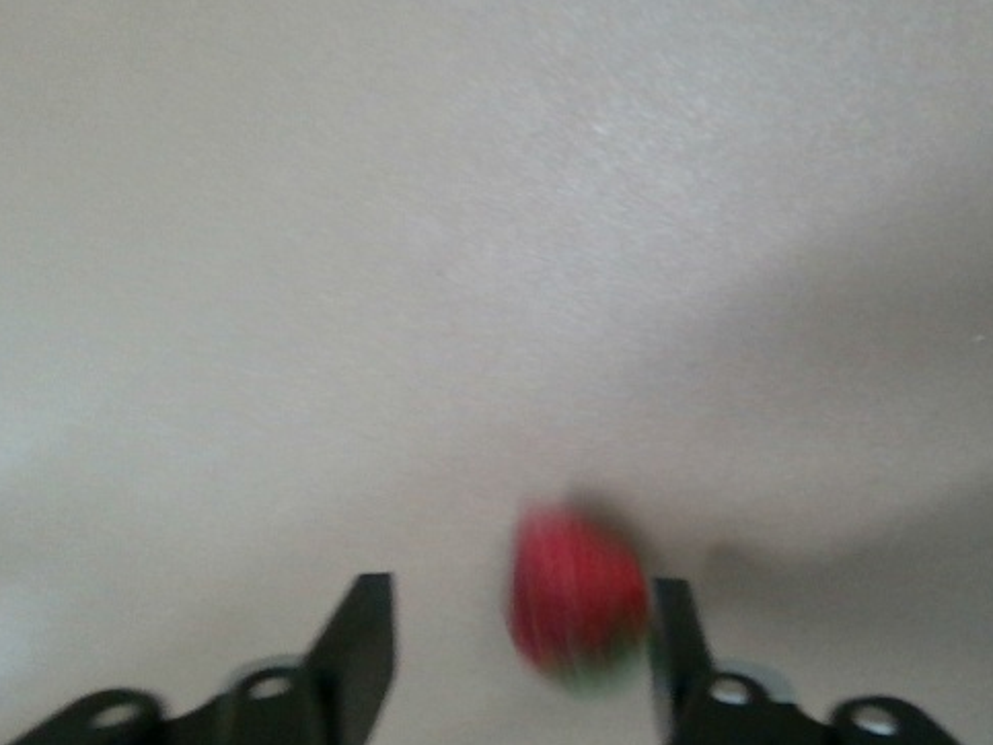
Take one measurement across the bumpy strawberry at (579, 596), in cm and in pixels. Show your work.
Real size ≈ 3.9 cm
Edges: (571, 685), (587, 517)
Apparent size = √((587 - 571)² + (685 - 517)²) = 169 px
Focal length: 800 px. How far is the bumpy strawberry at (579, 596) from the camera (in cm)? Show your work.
Distance from the camera = focal length · real size / apparent size = 800 · 3.9 / 169 = 18.5 cm
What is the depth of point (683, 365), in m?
0.182
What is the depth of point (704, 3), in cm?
16.9
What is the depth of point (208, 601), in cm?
24.2
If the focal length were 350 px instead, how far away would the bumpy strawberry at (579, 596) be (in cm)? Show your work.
Distance from the camera = focal length · real size / apparent size = 350 · 3.9 / 169 = 8.1 cm
